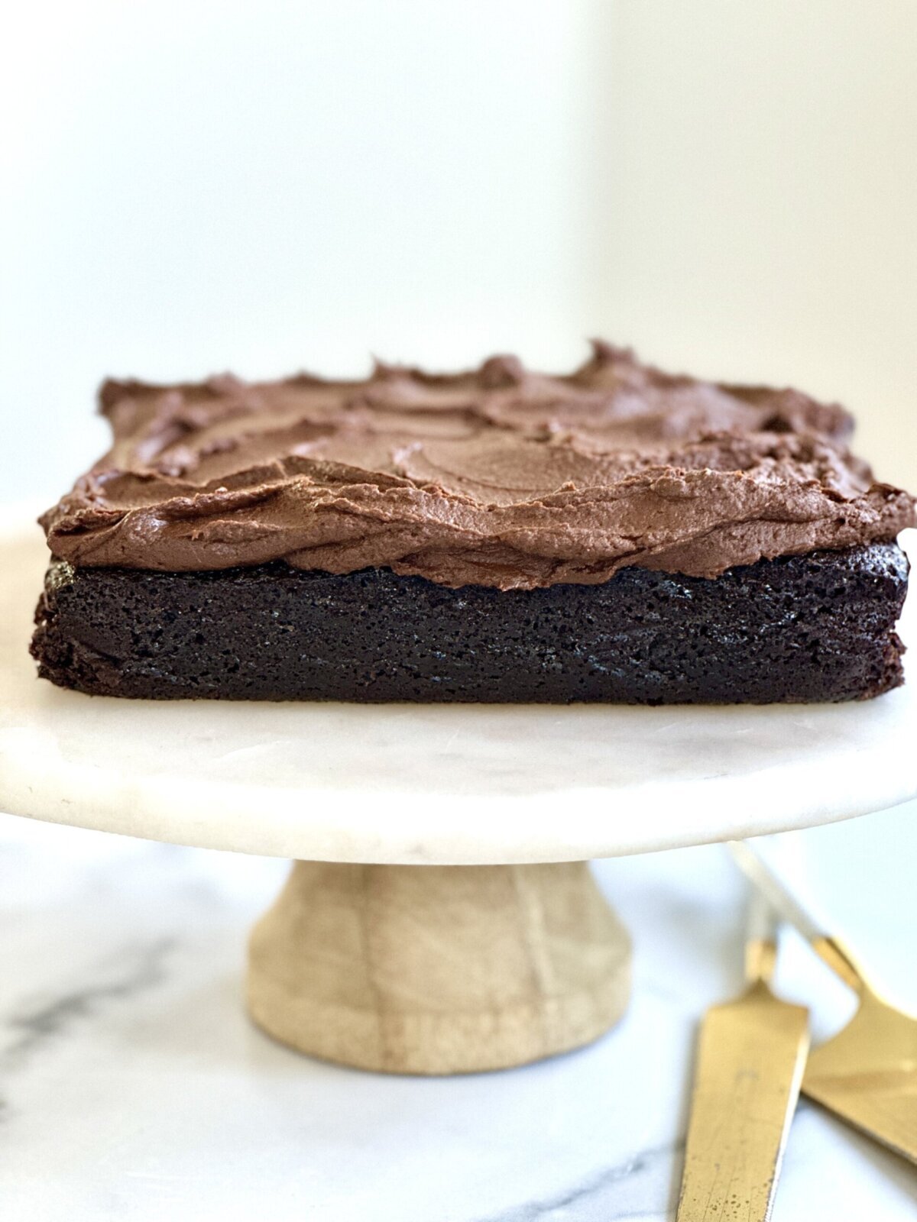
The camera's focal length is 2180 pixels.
Find the depth of the gold utensil handle at x=798, y=916. approx. 23 inches
Estimate the camera's range to the dark chocolate cake crumb at x=484, y=635. approx. 20 inches
Tell me the distance from the camera to the wooden pedestal stand at x=439, y=964. approx. 22 inches
i need the depth for point x=54, y=664 approx. 20 inches
Along the viewing direction, how far away is point x=645, y=708? approx. 20 inches
Need depth of point x=420, y=973 from the camera. approx. 22 inches
From the viewpoint of this shot, is point x=119, y=657 under 9.4 inches away? no
